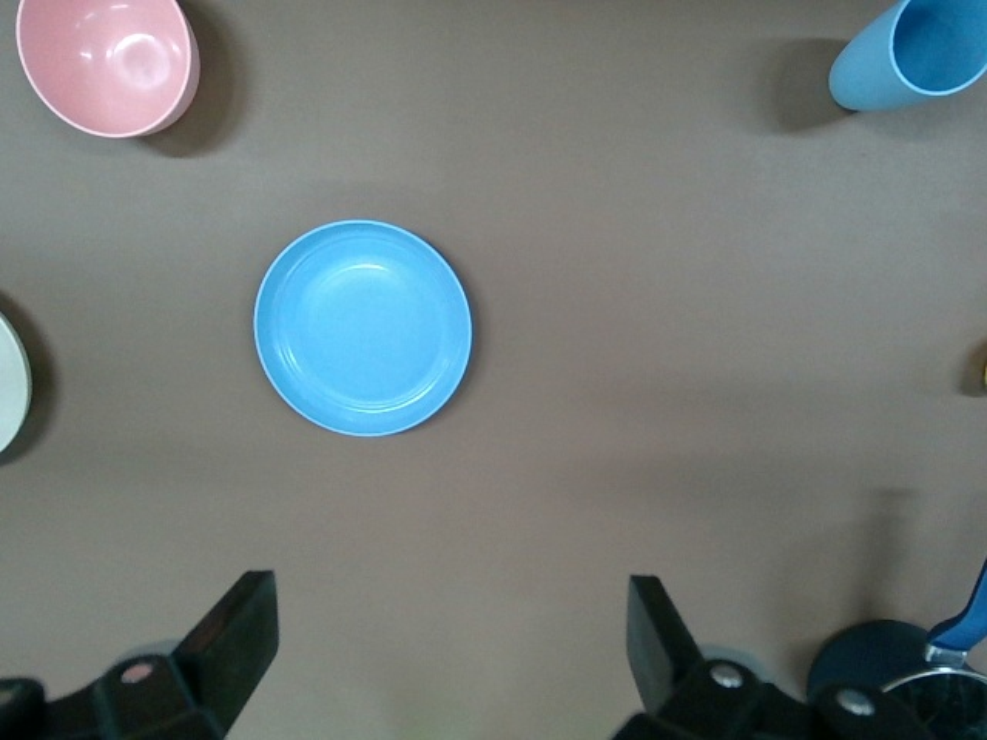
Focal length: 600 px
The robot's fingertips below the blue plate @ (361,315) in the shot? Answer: yes
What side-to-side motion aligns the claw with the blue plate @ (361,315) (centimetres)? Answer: 11.1 cm left
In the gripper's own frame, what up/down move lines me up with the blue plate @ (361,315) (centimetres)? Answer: 6.7 cm up
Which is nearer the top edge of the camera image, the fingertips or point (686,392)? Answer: point (686,392)
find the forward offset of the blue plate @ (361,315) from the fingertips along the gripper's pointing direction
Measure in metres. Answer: 0.402 m
